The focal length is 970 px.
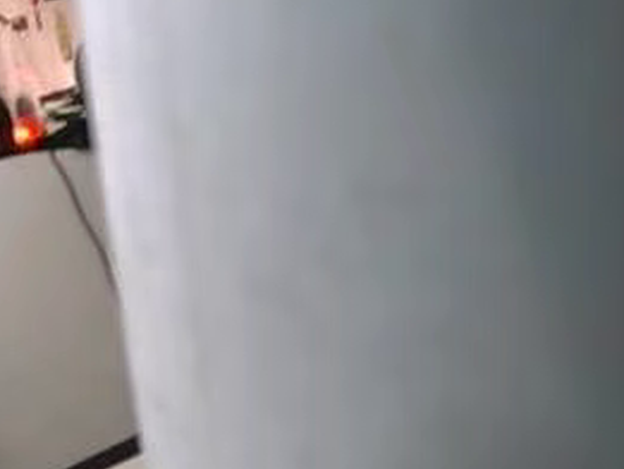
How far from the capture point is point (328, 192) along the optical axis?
0.047 m

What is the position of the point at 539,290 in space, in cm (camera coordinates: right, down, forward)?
(1.1, 0.3, 4.6)

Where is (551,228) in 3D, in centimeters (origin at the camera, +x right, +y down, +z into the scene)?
(1.1, 0.0, 4.5)

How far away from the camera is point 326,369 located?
0.050 metres

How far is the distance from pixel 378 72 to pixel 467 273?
11 mm

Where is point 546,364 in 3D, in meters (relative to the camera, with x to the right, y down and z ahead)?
(0.012, 0.007, 0.047)

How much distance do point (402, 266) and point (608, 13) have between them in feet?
0.050

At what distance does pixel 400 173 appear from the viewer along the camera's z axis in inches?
1.81

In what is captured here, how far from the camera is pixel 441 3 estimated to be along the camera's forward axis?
0.141 feet

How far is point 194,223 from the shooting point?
0.052m

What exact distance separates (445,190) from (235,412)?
0.059 ft

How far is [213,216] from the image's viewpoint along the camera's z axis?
2.00 inches

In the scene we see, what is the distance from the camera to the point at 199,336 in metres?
0.054

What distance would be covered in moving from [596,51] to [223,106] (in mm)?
18

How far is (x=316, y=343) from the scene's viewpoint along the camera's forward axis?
0.165ft

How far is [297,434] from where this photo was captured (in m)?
0.052
